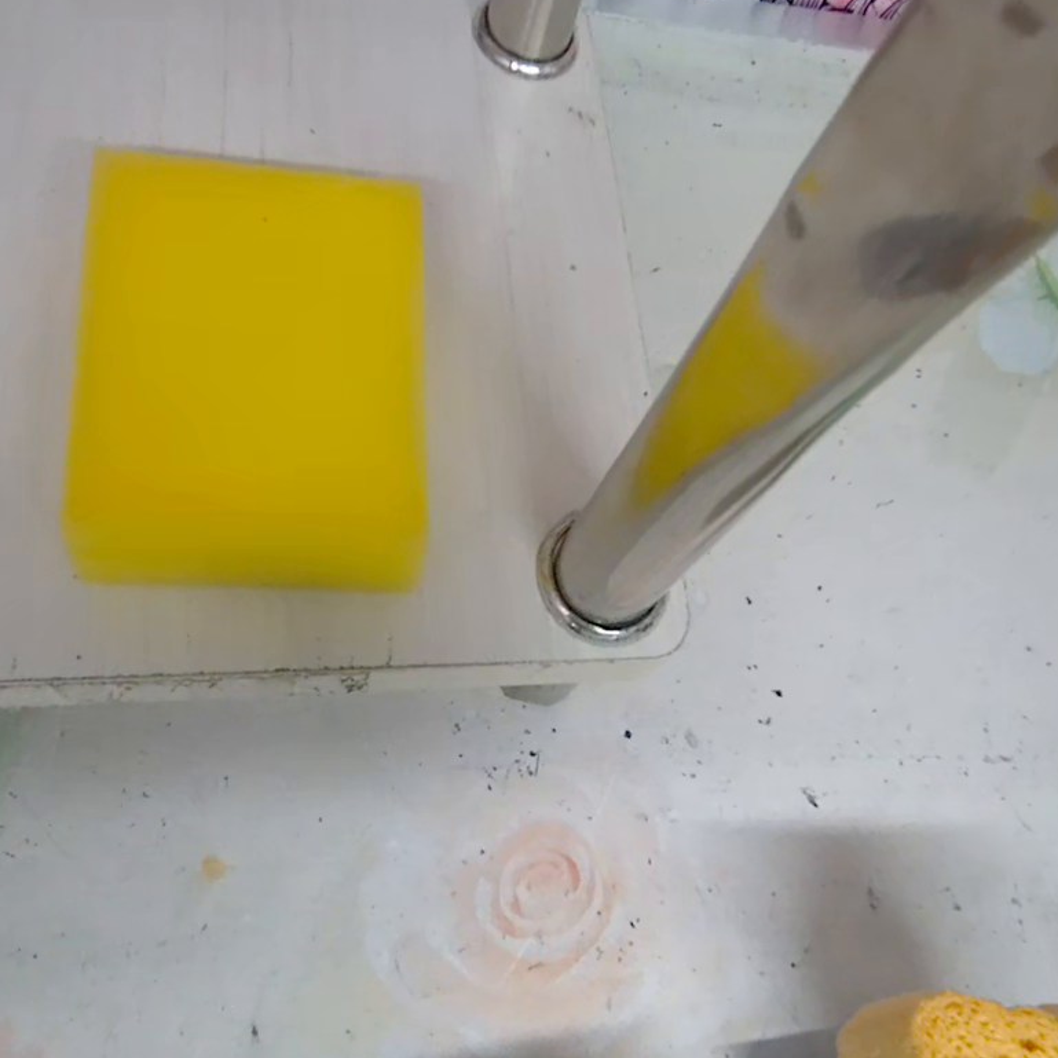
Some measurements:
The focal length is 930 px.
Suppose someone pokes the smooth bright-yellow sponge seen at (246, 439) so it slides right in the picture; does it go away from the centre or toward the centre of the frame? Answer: toward the centre
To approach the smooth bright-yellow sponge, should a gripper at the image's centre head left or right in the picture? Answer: left
